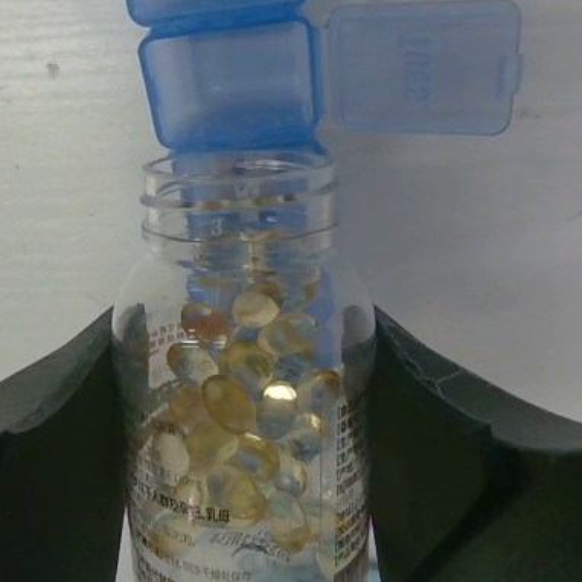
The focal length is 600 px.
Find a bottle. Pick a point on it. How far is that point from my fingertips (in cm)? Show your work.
Where the fingertips would meet: pixel (248, 310), depth ≈ 14.9 cm
Bottle: pixel (244, 320), depth ≈ 9.9 cm
Ahead = object depth − fingertip depth = 9.9 − 14.9 = -5.0 cm
Right of the fingertips ≈ 0.0 cm
Down from the fingertips ≈ -0.4 cm
Distance = √(ahead² + right² + down²) = √((-5.0)² + 0.0² + (-0.4)²) = 5.0 cm
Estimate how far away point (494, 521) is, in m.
0.062
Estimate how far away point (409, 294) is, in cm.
19.1
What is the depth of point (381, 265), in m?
0.185
